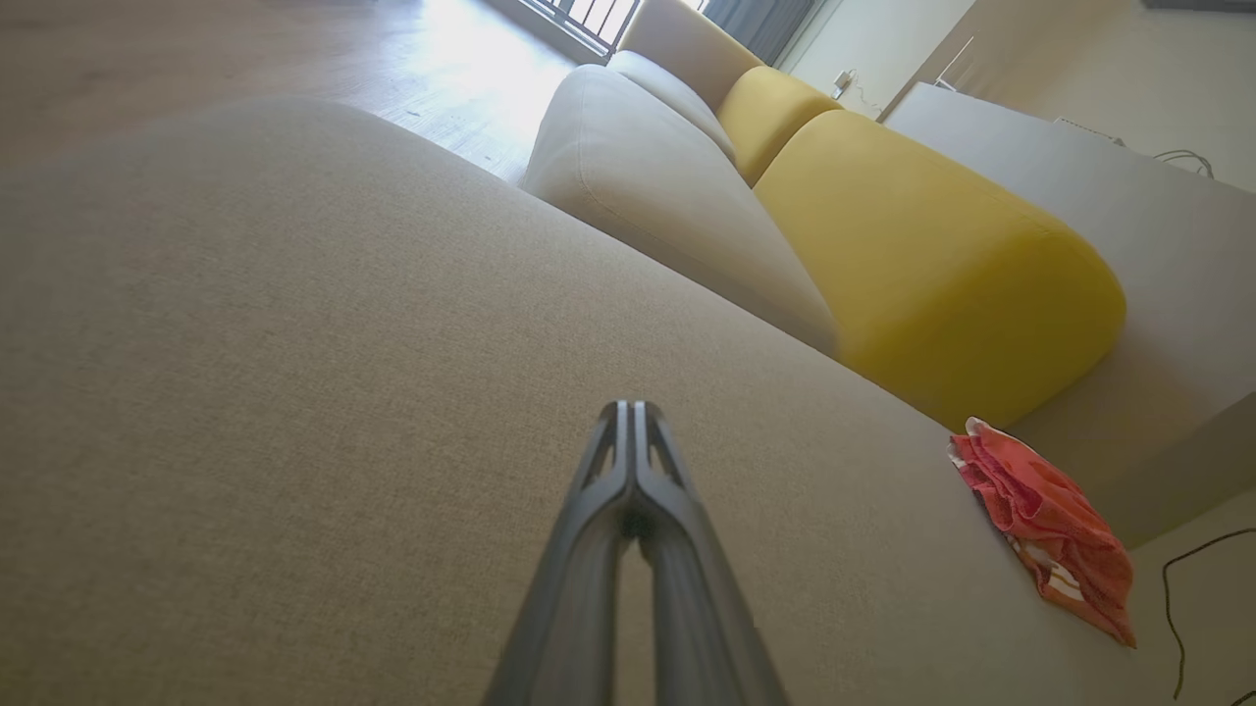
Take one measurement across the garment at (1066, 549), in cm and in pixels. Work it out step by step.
Actual size ≈ 27.9 cm
Opposite edges: (971, 417), (1136, 645)
Size in the image = √((1136 - 971)² + (645 - 417)²) = 281 px
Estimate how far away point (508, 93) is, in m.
1.981
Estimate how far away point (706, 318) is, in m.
0.443
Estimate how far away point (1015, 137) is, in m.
1.211
